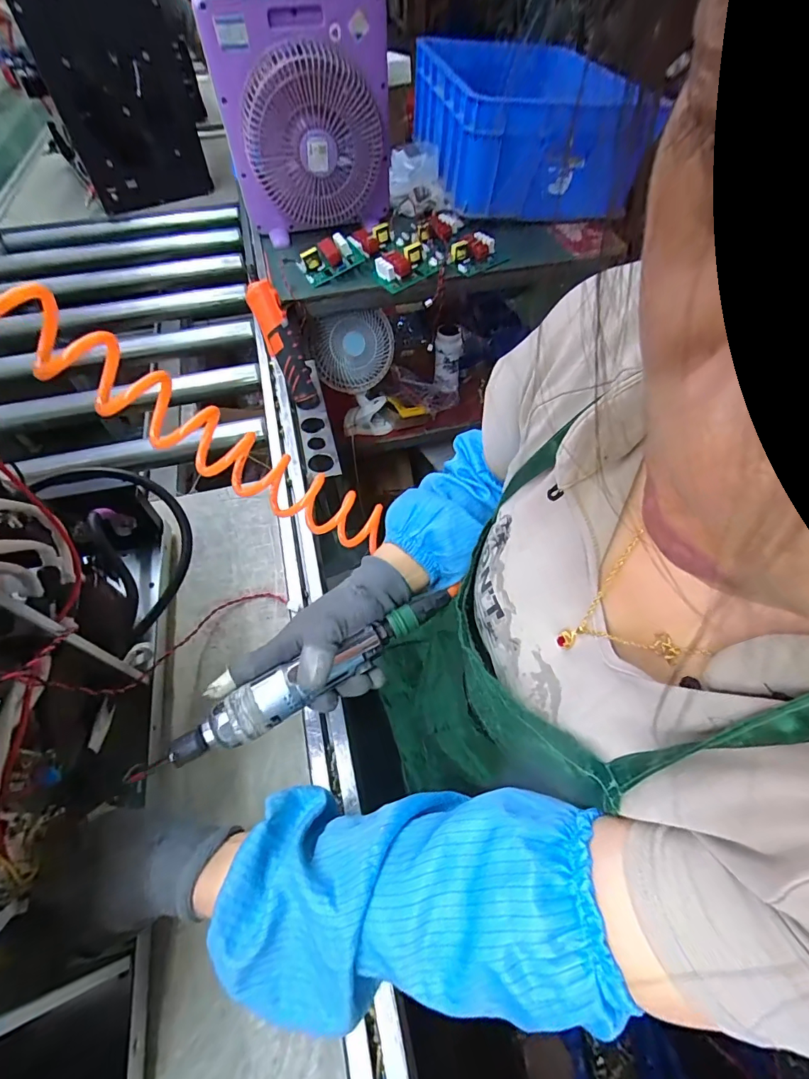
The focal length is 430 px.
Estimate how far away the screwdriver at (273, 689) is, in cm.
35.4
